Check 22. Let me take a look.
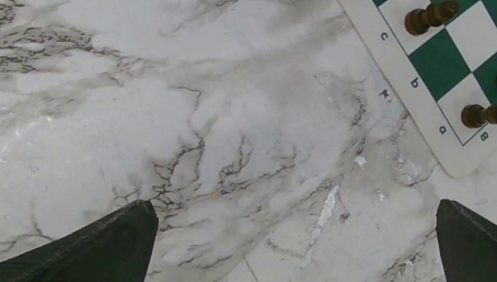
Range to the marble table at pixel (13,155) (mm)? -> Looking through the camera, the marble table at pixel (13,155) is about 259 mm away.
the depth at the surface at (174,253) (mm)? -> The distance between the lens and the surface at (174,253) is 274 mm.
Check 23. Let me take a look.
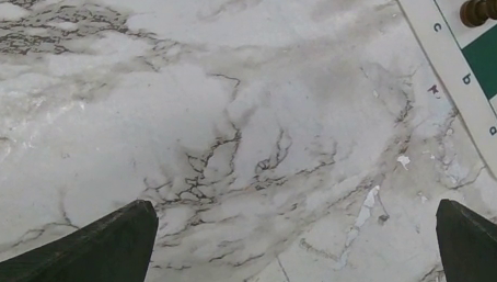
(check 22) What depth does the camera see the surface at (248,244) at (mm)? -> In camera coordinates, the surface at (248,244) has a depth of 283 mm.
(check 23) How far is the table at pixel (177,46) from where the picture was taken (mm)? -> Judging by eye, the table at pixel (177,46) is 252 mm from the camera.
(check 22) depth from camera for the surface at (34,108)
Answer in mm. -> The camera's distance to the surface at (34,108) comes out to 261 mm.
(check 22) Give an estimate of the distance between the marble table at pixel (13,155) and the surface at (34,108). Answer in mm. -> The real-world distance between the marble table at pixel (13,155) and the surface at (34,108) is approximately 26 mm.
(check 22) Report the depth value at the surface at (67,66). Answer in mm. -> Looking through the camera, the surface at (67,66) is about 264 mm away.
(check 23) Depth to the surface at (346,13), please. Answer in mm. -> From the lens, the surface at (346,13) is about 264 mm away.
